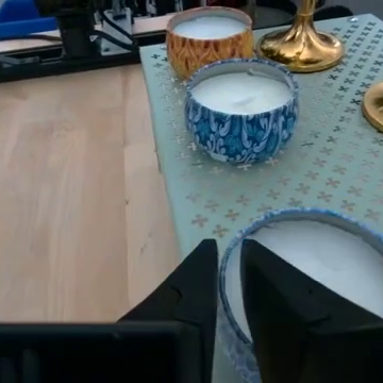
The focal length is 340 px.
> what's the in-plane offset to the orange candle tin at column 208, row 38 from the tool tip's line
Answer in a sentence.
Depth aside, aligning with the orange candle tin at column 208, row 38 needs a move of 0.1cm to the left and 7.1cm up.
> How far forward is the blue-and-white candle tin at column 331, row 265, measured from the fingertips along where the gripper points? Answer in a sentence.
Depth-wise, along the approach, the blue-and-white candle tin at column 331, row 265 lies in front of the fingers by 0.8cm.
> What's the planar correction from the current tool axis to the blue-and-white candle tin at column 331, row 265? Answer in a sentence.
The sideways and vertical offset from the gripper's axis to the blue-and-white candle tin at column 331, row 265 is 3.8cm to the right and 1.0cm down.
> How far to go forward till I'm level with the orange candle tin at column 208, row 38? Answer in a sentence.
The along-axis distance from the fingertips to the orange candle tin at column 208, row 38 works out to 14.5cm.
